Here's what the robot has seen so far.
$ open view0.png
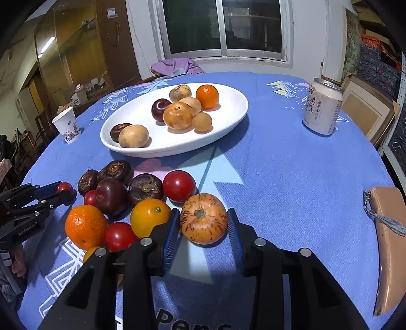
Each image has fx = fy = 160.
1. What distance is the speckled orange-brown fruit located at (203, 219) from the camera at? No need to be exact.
Looks like 11 cm.
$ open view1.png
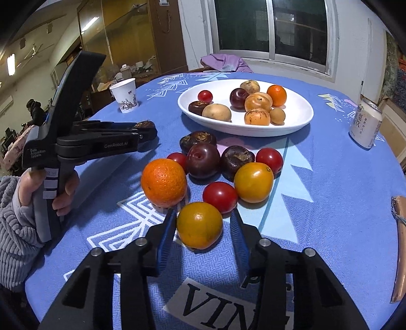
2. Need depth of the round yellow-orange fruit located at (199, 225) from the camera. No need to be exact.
The depth is 11 cm.
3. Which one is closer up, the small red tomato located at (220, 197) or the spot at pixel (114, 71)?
the small red tomato located at (220, 197)
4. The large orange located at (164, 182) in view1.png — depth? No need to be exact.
The camera is 13 cm from the large orange located at (164, 182) in view1.png.
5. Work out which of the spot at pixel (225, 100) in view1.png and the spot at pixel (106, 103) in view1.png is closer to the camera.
The spot at pixel (225, 100) in view1.png is nearer the lens.
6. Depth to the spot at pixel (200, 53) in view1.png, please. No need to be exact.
Depth: 116 cm.
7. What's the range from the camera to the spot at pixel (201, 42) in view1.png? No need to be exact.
It's 107 cm away.
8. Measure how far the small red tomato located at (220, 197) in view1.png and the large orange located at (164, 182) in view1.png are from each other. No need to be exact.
Best guess: 5 cm.
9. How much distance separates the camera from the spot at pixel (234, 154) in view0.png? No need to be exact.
About 19 cm from the camera.
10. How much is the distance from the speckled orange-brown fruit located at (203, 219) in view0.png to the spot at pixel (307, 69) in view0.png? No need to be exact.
~148 cm
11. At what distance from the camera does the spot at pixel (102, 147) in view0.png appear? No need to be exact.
It's about 25 cm away.
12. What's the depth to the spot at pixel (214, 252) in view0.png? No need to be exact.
Close to 12 cm.
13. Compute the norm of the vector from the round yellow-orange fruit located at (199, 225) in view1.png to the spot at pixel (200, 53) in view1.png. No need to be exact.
Roughly 157 cm in a straight line.
